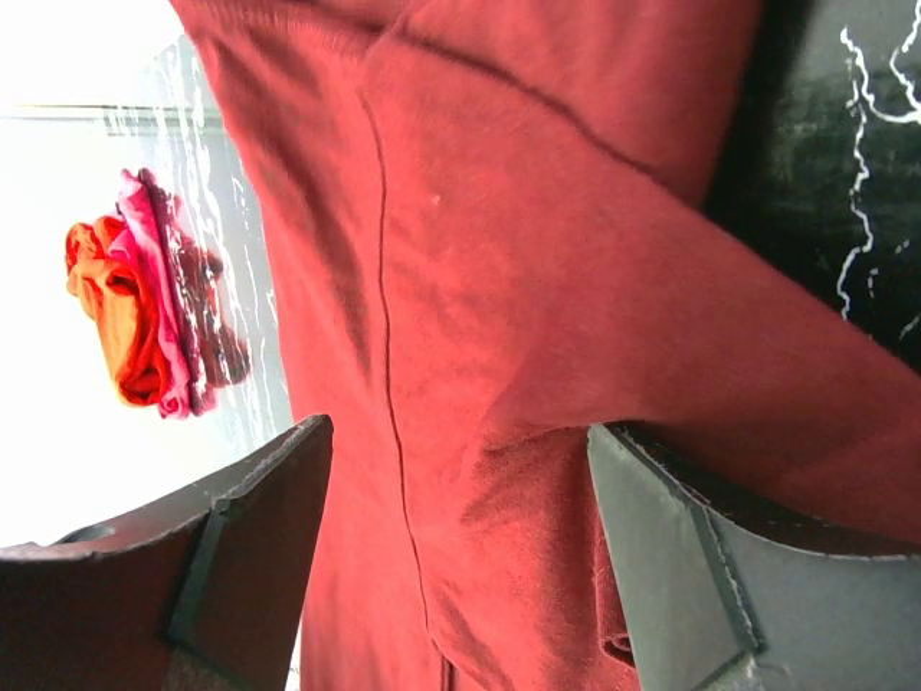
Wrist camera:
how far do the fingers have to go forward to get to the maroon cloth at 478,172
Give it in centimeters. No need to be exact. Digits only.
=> 5
